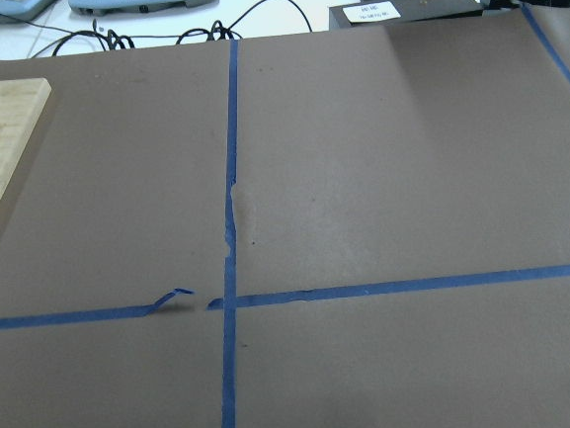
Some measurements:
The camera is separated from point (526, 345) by 34.3cm.
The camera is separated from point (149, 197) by 45.6cm.
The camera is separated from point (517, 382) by 32.7cm.
